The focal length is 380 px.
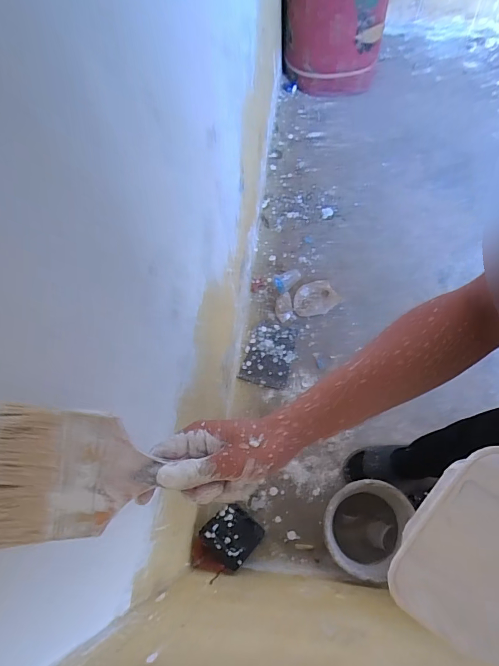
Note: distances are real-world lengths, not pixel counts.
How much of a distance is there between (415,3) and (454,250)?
3.409ft

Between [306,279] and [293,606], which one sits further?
[306,279]

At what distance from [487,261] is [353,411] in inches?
51.13

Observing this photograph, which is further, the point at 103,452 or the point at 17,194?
the point at 17,194

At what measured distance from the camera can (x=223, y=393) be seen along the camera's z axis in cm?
118.2

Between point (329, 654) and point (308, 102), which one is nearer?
point (329, 654)

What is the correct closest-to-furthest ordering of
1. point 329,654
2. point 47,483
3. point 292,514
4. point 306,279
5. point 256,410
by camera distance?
point 47,483, point 329,654, point 292,514, point 256,410, point 306,279

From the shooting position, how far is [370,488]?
37.28 inches

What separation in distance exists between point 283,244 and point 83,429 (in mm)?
1242

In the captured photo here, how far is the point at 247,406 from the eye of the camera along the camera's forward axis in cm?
121.9

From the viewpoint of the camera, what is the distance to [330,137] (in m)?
1.600

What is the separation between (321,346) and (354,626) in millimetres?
856

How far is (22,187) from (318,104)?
124.1 cm

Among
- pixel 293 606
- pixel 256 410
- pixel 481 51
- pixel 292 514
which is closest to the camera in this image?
pixel 293 606

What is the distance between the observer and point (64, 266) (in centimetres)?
184.1

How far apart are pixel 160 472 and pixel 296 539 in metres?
0.924

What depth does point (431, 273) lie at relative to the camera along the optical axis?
52.94 inches

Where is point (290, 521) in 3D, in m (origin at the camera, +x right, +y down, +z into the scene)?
(0.123, 0.571, 1.065)

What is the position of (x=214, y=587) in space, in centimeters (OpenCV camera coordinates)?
(-6.9, 50.7, 69.7)

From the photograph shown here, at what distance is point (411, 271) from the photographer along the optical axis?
1357 mm

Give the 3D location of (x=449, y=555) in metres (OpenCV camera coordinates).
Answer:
(0.140, 0.156, 0.236)

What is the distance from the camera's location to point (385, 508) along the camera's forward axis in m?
1.006

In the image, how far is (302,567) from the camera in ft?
3.225
